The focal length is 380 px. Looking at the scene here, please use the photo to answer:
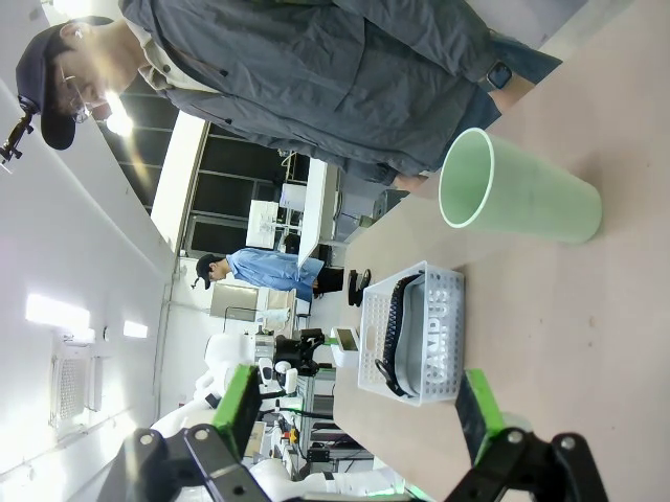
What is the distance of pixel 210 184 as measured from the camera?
535.7cm

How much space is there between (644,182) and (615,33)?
16.9 centimetres

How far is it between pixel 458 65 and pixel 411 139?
6.73 inches

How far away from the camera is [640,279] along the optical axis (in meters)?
0.27

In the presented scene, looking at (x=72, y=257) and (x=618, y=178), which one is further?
(x=72, y=257)

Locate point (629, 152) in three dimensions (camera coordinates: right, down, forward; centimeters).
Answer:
(29.4, -10.8, 27.7)

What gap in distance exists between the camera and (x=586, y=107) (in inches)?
13.20

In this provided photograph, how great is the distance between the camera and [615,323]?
296 mm

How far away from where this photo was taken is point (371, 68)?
20.30 inches

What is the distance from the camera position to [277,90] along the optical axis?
0.55 meters

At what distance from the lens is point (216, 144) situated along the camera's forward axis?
5.24 m

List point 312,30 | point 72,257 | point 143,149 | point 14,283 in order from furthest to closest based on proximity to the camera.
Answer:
point 143,149 > point 72,257 > point 14,283 > point 312,30

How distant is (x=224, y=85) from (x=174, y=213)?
16.343 feet

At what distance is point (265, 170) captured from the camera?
5.36 m

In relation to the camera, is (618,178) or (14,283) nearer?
(618,178)

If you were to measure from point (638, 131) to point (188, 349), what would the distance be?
20.347 feet

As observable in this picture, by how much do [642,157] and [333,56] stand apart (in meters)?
0.42

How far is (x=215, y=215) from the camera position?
5.45 m

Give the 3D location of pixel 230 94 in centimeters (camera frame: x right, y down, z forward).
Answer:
(-16.3, -28.3, 58.4)

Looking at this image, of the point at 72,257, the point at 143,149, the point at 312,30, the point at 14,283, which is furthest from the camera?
the point at 143,149

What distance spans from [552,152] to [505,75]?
0.504 feet

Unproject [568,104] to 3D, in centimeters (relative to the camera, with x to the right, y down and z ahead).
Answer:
(28.9, -19.1, 36.7)

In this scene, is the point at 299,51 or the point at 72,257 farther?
the point at 72,257
